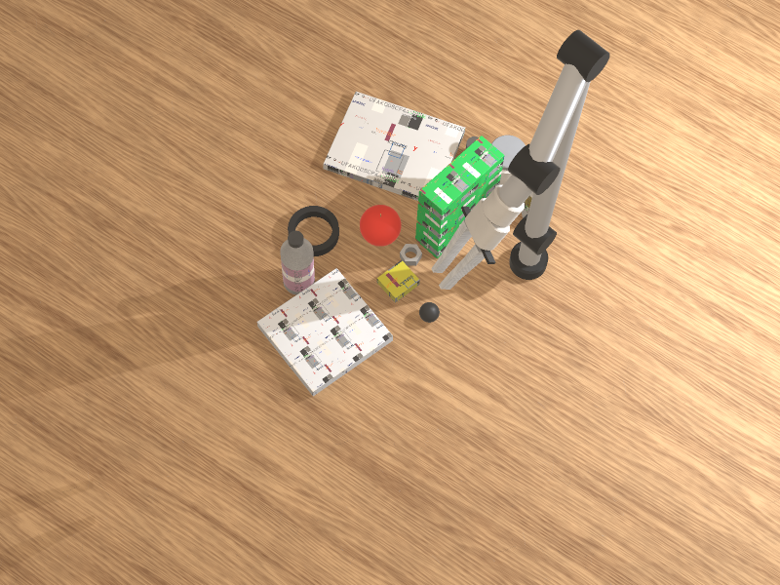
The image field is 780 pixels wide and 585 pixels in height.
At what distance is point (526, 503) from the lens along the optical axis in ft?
9.55

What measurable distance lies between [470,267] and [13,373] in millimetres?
949

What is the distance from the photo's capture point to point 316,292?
305.6 cm

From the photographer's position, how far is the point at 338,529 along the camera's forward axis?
9.460 feet

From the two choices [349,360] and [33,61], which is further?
[33,61]

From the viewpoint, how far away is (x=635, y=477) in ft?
9.64

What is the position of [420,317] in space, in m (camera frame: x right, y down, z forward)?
(0.060, 0.048, 3.044)

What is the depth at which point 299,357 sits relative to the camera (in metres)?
3.00

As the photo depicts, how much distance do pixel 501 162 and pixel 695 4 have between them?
700 mm

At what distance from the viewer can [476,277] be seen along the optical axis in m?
3.10

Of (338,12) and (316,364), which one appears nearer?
(316,364)

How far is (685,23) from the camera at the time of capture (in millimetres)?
3365

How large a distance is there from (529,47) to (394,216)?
53.6cm

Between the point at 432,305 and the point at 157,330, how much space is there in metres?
0.54

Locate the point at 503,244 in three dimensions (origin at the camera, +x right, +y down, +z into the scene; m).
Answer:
(0.228, -0.097, 3.135)

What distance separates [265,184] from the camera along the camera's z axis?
3.18 meters

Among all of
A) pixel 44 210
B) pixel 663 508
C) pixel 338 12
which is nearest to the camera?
pixel 663 508

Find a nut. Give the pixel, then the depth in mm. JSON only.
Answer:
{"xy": [410, 249], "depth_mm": 3114}
